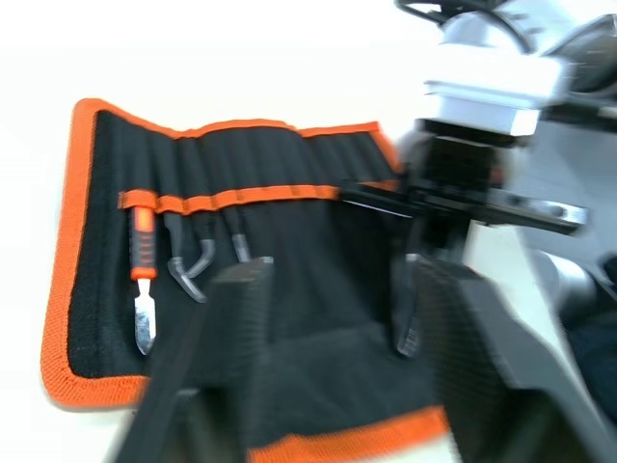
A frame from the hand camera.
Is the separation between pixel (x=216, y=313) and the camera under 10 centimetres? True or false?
True

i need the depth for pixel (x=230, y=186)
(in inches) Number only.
8.2

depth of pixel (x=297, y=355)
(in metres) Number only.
0.160

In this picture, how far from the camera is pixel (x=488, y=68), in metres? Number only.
0.128

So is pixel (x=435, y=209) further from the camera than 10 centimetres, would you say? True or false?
True

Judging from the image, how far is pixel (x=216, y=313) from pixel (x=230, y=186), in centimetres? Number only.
14.7

